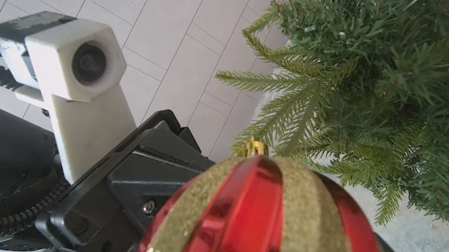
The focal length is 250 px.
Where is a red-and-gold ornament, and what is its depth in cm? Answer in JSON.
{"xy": [260, 237], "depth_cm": 5.8}
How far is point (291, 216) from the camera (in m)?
0.063
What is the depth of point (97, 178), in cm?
14.6
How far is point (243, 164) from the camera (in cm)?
7.6
